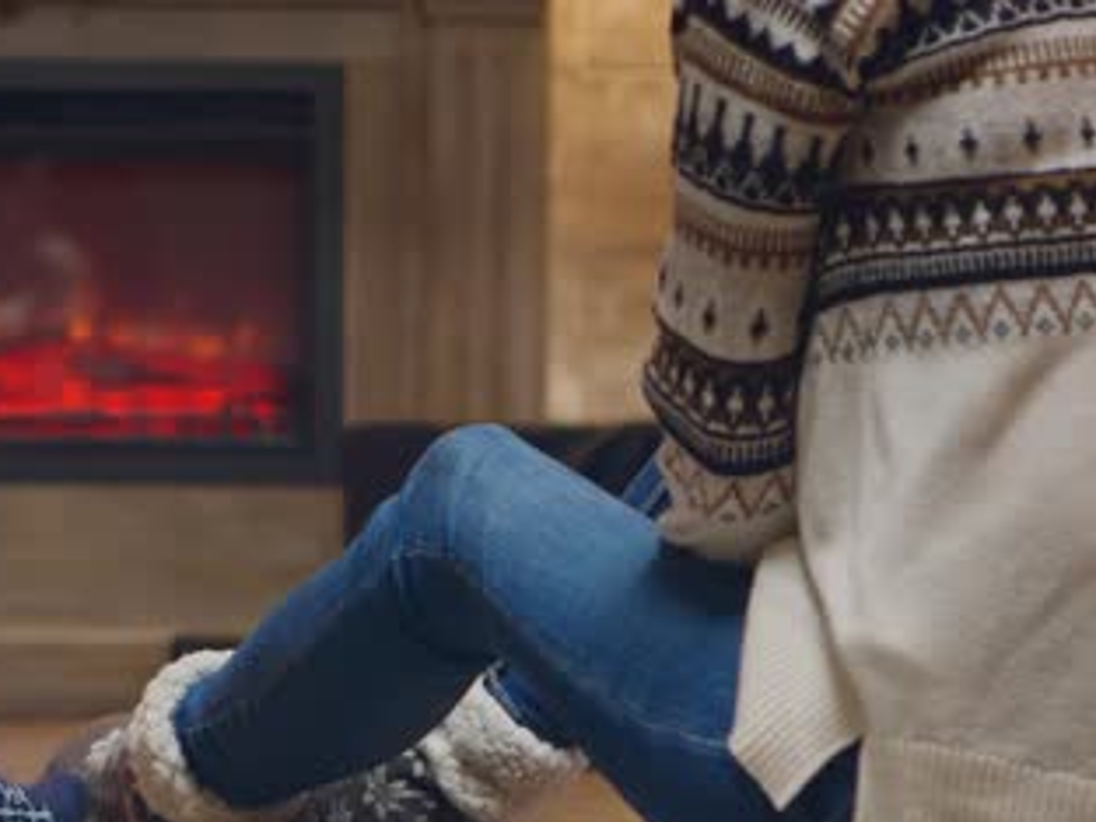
What distance is the fireplace opening from the camera at?
=> About 14.6 feet
Is the surface at 421,809 nearer the camera than the black fireplace frame, or is it the reverse?
=> The surface at 421,809
How far apart are the knitted sock cuff at pixel 176,771 and the black fireplace frame at pixel 85,141 in real space, point to point?
=> About 6.5 feet
